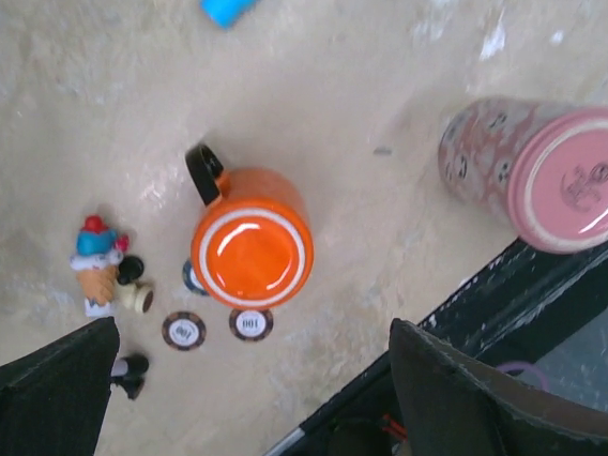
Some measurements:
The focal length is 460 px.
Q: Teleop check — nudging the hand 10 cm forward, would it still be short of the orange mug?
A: Yes.
